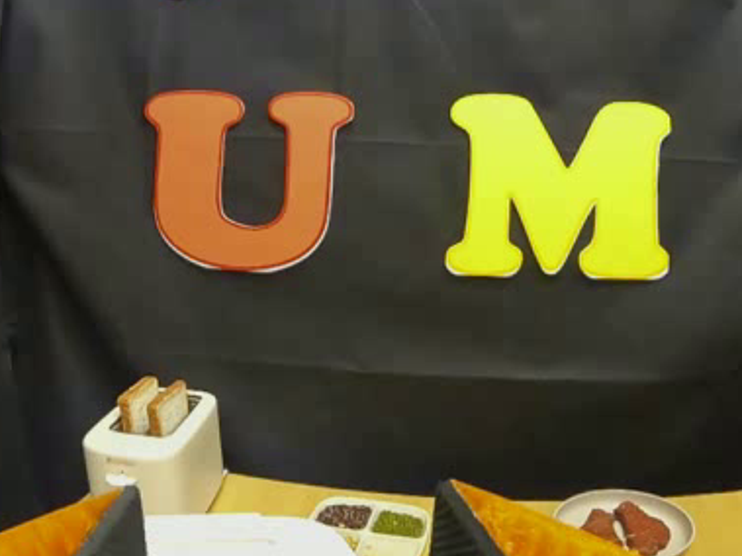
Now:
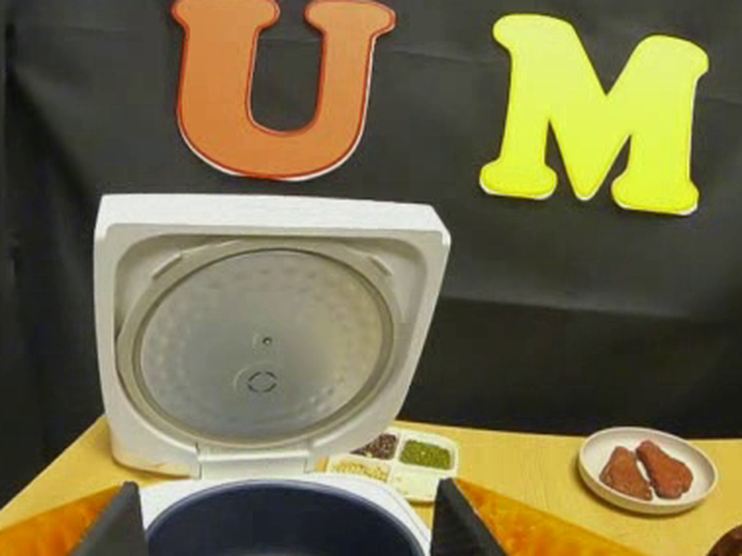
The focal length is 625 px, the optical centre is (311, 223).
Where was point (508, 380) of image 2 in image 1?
[481, 453]
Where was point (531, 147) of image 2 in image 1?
[495, 226]
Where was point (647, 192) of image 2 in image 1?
[615, 261]
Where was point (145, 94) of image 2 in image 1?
[125, 194]
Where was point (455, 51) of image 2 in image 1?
[415, 136]
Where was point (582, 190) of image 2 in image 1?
[548, 265]
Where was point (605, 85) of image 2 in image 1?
[566, 158]
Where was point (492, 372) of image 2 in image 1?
[465, 447]
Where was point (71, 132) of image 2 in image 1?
[57, 230]
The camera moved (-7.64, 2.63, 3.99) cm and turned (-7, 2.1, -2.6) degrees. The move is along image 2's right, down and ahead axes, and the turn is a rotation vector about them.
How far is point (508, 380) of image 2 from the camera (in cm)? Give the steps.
Match in image 1: (481, 453)
Lens distortion: too large to triangulate
Depth by eye ≈ 87.5 cm
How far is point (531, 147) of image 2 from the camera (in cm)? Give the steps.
Match in image 1: (495, 226)
Lens distortion: too large to triangulate
Depth by eye ≈ 84.7 cm
